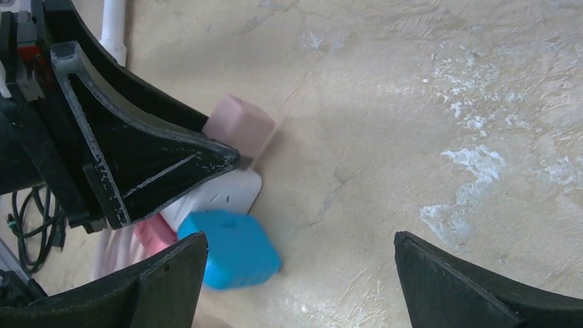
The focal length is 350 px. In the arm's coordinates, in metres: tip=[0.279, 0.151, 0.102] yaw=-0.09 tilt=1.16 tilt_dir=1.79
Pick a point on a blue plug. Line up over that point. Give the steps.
Blue plug: pixel (234, 249)
Spot straight below the gripper: (382, 239)
Gap right in the picture ~ -0.078 m
Gap up in the picture ~ -0.006 m
Picture right, in the arm's axes = (cos(yaw), sin(yaw)) = (cos(-0.09), sin(-0.09)) = (0.996, -0.090)
Picture up, in the arm's axes = (-sin(yaw), cos(yaw)) = (0.090, 0.996)
Move = gap right * picture right + gap up * picture up = -0.078 * (0.996, -0.090) + (-0.006) * (0.090, 0.996) = (-0.078, 0.001) m
Target = tip + move = (0.279, 0.151) + (-0.078, 0.001) = (0.201, 0.152) m
Length of the move = sqrt((-0.078)**2 + 0.001**2) = 0.078 m
Lined up before the move (within 0.02 m)? 0.078 >= 0.02, so no
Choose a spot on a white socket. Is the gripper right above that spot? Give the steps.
White socket: pixel (220, 195)
Spot straight below the gripper: (382, 239)
Gap right in the picture ~ -0.099 m
Gap up in the picture ~ 0.031 m
Picture right, in the arm's axes = (cos(yaw), sin(yaw)) = (cos(-0.09), sin(-0.09)) = (0.996, -0.090)
Picture up, in the arm's axes = (-sin(yaw), cos(yaw)) = (0.090, 0.996)
Move = gap right * picture right + gap up * picture up = -0.099 * (0.996, -0.090) + 0.031 * (0.090, 0.996) = (-0.096, 0.040) m
Target = tip + move = (0.279, 0.151) + (-0.096, 0.040) = (0.183, 0.191) m
Length of the move = sqrt((-0.096)**2 + 0.040**2) = 0.104 m
Lined up (within 0.02 m)? 0.104 >= 0.02, so no
